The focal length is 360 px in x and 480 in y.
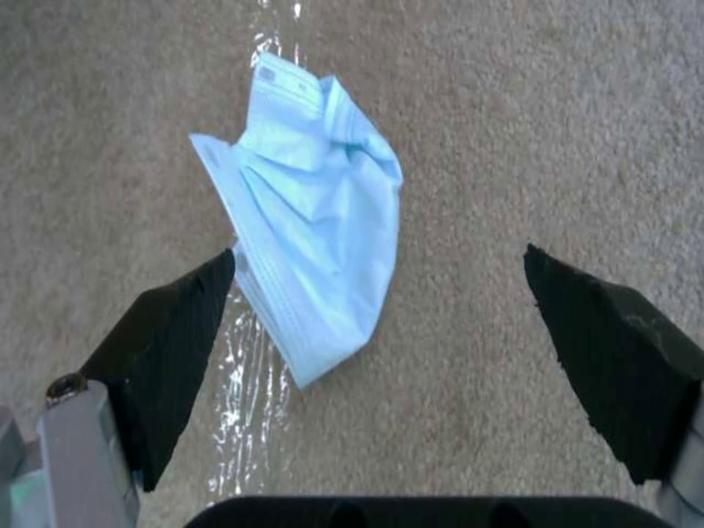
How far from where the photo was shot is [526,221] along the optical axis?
0.177 metres

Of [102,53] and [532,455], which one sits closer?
[532,455]

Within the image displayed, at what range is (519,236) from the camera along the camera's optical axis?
0.176 m

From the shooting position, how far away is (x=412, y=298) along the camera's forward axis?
0.176 m

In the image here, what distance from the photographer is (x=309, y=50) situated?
7.67 inches

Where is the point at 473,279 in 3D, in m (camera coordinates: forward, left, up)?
(0.175, -0.059, -0.005)

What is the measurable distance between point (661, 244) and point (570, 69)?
79 millimetres

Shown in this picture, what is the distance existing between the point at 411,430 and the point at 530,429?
0.055 m

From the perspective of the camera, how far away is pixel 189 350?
0.093m

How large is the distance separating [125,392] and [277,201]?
109 millimetres

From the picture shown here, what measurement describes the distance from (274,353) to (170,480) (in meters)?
0.068

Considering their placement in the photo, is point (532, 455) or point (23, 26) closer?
point (532, 455)

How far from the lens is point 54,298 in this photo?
187 millimetres

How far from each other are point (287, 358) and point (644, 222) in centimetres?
17.9

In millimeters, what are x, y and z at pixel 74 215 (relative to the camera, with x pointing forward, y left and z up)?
(191, 150, 20)

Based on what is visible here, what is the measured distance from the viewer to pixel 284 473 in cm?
16.9

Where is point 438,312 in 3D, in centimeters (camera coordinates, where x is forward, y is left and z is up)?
(17.5, -4.2, -1.7)

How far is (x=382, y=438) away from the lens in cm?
16.9

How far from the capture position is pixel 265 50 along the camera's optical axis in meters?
0.195

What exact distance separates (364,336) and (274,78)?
0.105 meters
